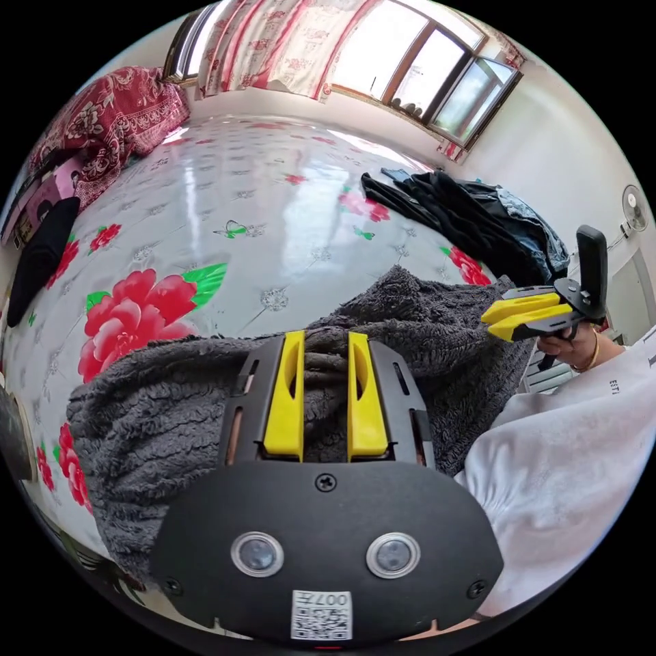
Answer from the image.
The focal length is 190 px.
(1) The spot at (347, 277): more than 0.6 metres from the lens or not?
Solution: no
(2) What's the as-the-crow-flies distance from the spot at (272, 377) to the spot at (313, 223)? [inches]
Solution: about 12.2 inches
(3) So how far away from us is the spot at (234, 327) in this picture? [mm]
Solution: about 188 millimetres
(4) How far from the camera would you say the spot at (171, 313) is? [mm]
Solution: about 171 millimetres
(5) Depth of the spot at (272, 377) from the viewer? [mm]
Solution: about 85 millimetres
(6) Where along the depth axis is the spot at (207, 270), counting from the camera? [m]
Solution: about 0.207 metres
